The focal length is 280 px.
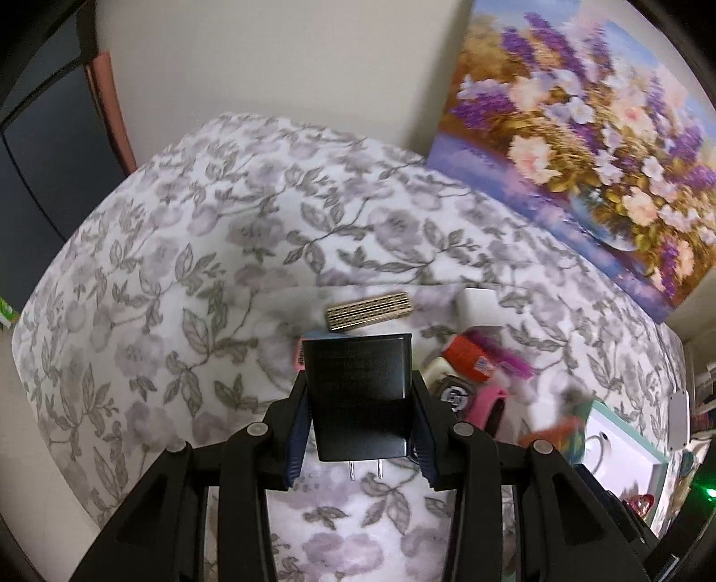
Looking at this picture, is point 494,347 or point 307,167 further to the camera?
point 307,167

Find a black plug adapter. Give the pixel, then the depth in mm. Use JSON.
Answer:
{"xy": [358, 394], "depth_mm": 99}

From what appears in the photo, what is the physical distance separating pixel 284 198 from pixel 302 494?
0.333m

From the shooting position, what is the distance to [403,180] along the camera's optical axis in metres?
0.370

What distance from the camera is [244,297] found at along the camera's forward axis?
0.253m

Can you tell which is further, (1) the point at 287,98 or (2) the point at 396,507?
(1) the point at 287,98

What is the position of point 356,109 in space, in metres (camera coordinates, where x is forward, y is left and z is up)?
(0.411, 0.000, 0.364)

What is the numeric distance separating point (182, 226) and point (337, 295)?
236mm

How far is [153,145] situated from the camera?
675 mm

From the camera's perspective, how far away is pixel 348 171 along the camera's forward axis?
37.0cm

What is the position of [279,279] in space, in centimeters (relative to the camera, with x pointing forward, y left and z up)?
(27.4, 7.9, 2.9)

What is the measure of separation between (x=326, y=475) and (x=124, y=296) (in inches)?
11.90

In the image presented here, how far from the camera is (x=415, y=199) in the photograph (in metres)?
0.351

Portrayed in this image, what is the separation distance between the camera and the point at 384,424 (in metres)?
0.099

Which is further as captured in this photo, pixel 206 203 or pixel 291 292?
pixel 206 203

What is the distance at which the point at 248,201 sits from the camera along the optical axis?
1.070 ft

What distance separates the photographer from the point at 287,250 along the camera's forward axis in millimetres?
292

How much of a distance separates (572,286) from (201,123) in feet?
3.006
